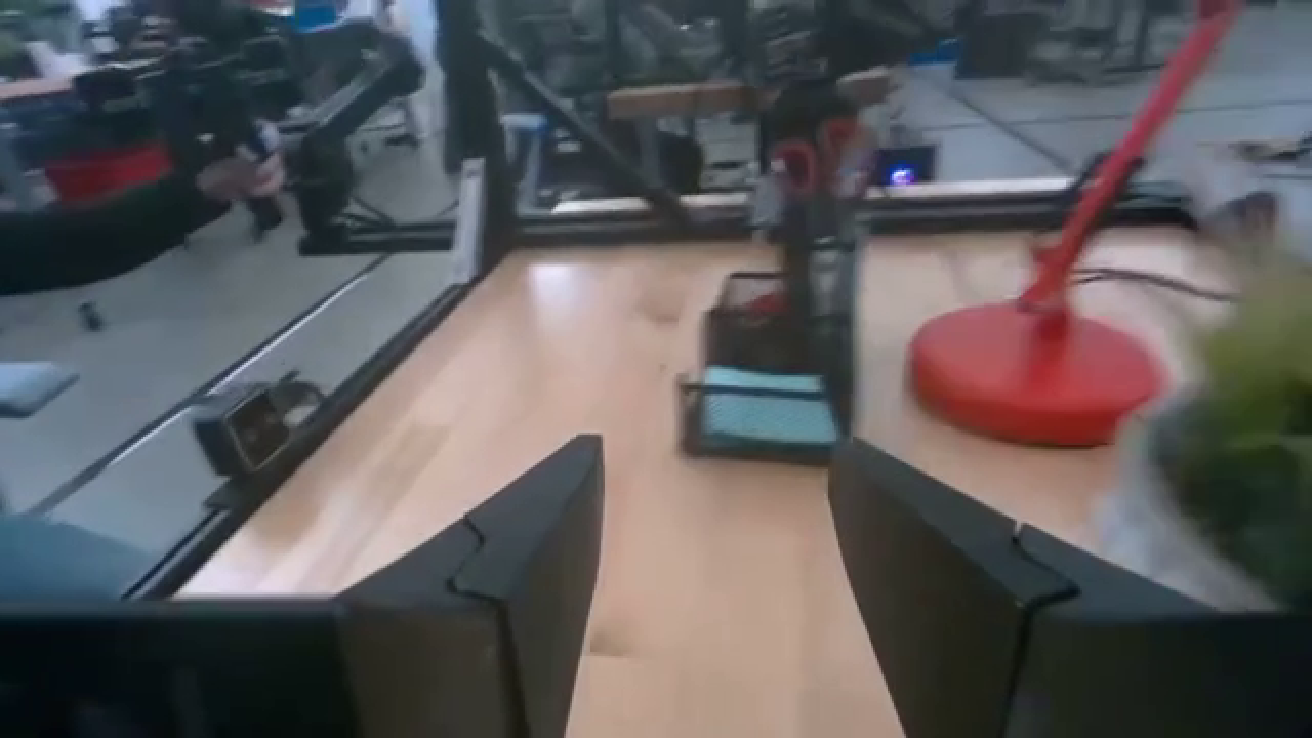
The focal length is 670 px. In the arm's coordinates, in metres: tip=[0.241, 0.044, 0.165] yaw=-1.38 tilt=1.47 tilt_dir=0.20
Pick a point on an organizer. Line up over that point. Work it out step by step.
Organizer: at (792, 326)
Where the gripper would land: below the picture
Offset right in the picture ≈ 0.073 m
Offset up in the picture ≈ 0.344 m
Picture right, in the arm's axes = (cos(yaw), sin(yaw)) = (cos(-1.38), sin(-1.38)) = (0.190, -0.982)
Picture up, in the arm's axes = (-sin(yaw), cos(yaw)) = (0.982, 0.190)
Move = offset right × picture right + offset up × picture up = 0.073 × (0.190, -0.982) + 0.344 × (0.982, 0.190) = (0.352, -0.006) m
Goal = tip + move = (0.241, 0.044) + (0.352, -0.006) = (0.593, 0.038) m
Length of the move = √(0.352² + (-0.006)²) = 0.352 m
Lined up already (within 0.02 m)? 0.352 ≥ 0.02, so no
